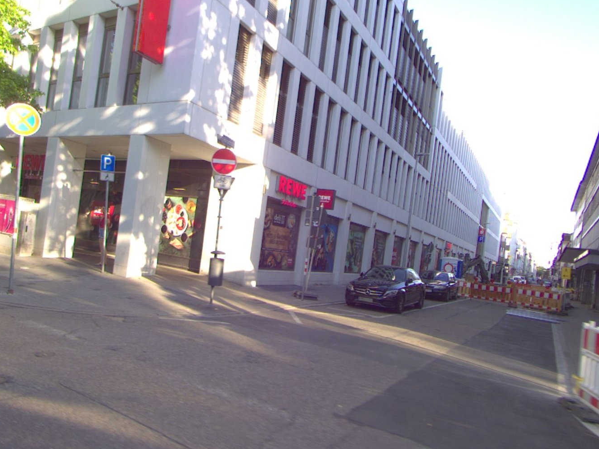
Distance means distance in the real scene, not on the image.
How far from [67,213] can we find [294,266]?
844cm

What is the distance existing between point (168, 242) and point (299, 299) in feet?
18.5

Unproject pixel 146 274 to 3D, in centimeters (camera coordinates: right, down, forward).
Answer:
(-438, 136, 1237)

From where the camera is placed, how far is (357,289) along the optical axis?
14154 millimetres

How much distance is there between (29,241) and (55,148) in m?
3.00

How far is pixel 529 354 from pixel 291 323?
207 inches

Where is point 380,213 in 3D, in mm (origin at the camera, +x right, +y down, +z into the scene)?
(4528, -602, 25322)

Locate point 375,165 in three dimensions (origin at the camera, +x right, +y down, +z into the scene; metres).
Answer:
(3.97, -3.00, 24.04)

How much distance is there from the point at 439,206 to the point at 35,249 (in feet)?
106

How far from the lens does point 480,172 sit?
5764cm

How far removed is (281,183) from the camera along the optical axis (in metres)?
15.6

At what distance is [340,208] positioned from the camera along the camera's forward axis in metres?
20.6

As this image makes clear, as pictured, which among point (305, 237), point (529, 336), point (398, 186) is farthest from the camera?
point (398, 186)

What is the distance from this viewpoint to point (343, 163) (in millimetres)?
20191

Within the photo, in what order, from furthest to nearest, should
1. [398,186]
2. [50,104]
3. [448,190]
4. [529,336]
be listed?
[448,190], [398,186], [50,104], [529,336]

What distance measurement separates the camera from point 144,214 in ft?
39.8

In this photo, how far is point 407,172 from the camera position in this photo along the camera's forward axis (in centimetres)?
2908

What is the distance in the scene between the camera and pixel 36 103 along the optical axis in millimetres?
14580

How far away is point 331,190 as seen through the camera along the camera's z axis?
63.5 ft

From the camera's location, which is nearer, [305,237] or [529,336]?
[529,336]

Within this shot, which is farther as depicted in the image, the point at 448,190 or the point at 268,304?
the point at 448,190

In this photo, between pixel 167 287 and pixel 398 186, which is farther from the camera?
pixel 398 186

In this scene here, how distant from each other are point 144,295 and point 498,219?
8191cm
